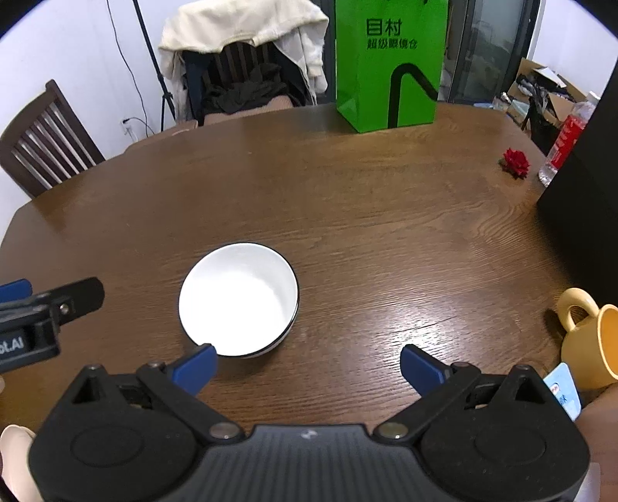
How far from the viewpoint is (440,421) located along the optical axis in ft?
0.181

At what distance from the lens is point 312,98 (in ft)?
3.770

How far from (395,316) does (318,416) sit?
13.5 centimetres

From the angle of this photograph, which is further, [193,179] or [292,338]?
[193,179]

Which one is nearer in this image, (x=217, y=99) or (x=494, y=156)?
(x=494, y=156)

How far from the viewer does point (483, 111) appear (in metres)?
0.526

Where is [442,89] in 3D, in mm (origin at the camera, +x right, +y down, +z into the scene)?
(1243, -1791, 2078)

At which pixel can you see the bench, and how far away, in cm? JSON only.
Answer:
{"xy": [367, 232], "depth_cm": 36.0}

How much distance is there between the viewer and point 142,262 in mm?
358

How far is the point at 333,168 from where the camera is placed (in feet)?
1.379

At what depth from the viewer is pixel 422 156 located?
43.1 centimetres

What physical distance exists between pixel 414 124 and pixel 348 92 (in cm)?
14.6

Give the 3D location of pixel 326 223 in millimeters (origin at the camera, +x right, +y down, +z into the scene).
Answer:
(20, -71, 369)

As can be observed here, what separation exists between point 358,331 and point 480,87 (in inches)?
107.37

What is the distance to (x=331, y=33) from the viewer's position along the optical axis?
1.207 metres

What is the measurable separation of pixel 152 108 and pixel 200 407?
1847 mm

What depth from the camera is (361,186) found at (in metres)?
0.399

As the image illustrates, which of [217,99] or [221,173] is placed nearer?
[221,173]
